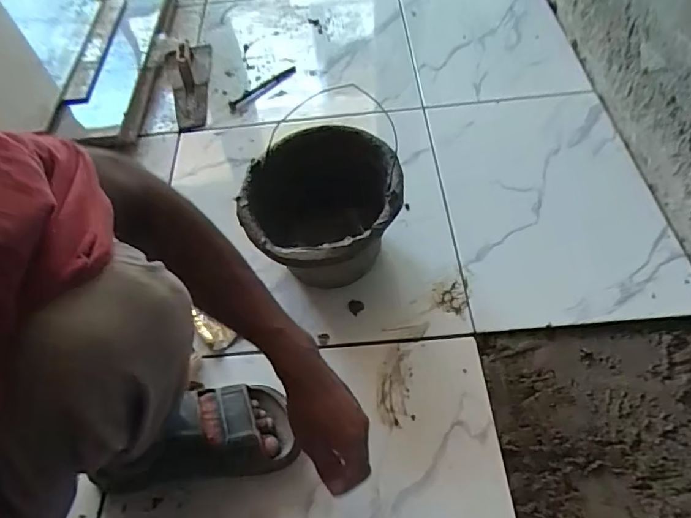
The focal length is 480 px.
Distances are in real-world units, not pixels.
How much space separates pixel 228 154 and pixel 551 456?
0.77 m

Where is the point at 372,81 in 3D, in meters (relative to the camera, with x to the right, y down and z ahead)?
(0.065, -0.437, 1.178)

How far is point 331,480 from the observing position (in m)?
0.46

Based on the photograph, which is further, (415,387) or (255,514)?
(415,387)

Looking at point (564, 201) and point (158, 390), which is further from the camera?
point (564, 201)

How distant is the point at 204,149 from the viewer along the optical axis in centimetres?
98.1

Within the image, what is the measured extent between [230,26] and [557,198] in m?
0.92

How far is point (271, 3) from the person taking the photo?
4.086 feet

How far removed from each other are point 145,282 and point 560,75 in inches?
39.99

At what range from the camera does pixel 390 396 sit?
0.65 metres

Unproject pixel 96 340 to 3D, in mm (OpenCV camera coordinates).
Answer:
(-128, 42, 246)

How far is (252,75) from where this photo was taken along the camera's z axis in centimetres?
114.8

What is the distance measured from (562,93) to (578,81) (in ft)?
0.17

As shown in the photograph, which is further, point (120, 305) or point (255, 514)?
point (255, 514)

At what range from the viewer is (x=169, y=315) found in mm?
294

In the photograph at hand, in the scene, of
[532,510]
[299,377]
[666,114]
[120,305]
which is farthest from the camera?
[666,114]

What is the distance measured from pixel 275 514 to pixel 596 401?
44.0cm

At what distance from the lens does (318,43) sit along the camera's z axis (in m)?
1.18

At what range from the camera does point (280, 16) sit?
1.20 metres

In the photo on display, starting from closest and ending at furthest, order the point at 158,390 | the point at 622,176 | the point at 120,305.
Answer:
the point at 120,305, the point at 158,390, the point at 622,176

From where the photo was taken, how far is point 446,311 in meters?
0.72

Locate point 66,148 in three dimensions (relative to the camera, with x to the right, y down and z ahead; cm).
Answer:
(-19.6, -7.8, 33.8)

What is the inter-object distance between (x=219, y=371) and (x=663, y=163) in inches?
30.29
